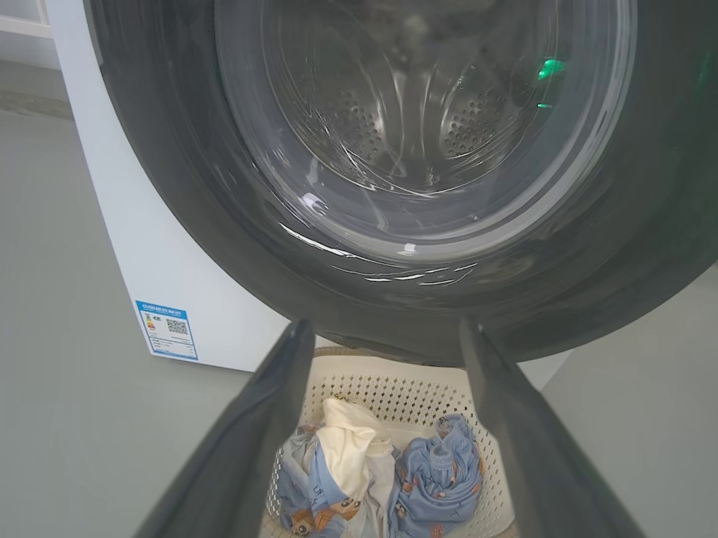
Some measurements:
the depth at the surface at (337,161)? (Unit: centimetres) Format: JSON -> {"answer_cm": 38}
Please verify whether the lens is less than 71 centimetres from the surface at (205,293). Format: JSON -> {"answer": true}
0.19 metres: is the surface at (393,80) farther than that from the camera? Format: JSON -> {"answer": true}
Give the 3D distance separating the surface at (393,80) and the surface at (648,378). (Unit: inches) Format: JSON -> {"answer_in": 29}
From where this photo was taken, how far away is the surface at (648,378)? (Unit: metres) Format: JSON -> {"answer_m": 0.66}
